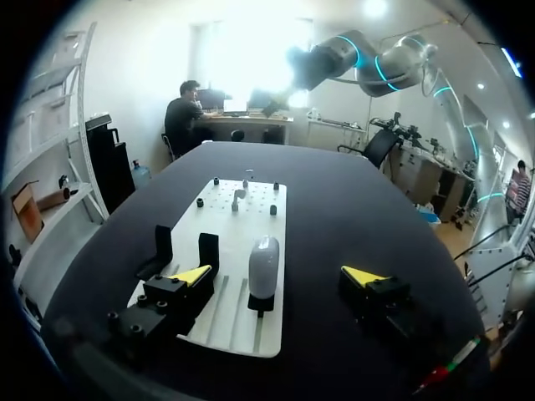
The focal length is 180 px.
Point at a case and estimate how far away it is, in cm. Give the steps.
Position in the image: (265, 263)
Edge pixels: (249, 266), (278, 268)
Size in pixels = sqrt((278 - 249)^2 + (268 - 266)^2) = 29 px
Actual size: about 2.1 cm
Depth = focal length * actual size / size in pixels = 180 * 2.1 / 29 = 13.0 cm
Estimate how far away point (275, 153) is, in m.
0.567
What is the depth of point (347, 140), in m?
2.148
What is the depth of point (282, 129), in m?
2.000
